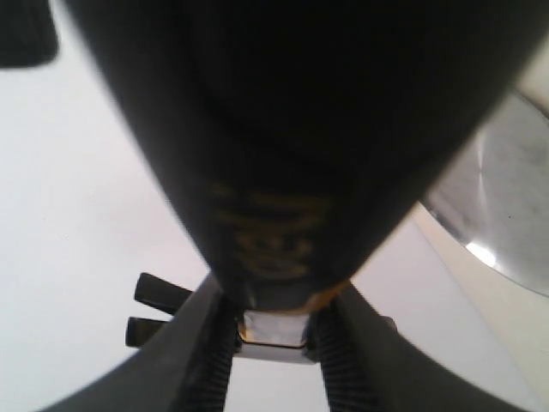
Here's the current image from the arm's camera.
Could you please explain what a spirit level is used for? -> A spirit level is used to check whether a surface is perfectly horizontal or vertical.
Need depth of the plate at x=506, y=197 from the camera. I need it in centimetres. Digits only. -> 38.7
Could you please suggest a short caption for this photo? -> A close-up view from the gripper
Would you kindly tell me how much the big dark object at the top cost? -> Sorry, the photo can't tell me its price
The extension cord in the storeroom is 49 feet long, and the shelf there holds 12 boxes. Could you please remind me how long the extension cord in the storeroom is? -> The extension cord in the storeroom is 49 feet long.
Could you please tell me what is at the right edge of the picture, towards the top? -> A shiny, round metallic object
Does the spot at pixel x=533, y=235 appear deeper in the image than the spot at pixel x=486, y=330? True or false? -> false
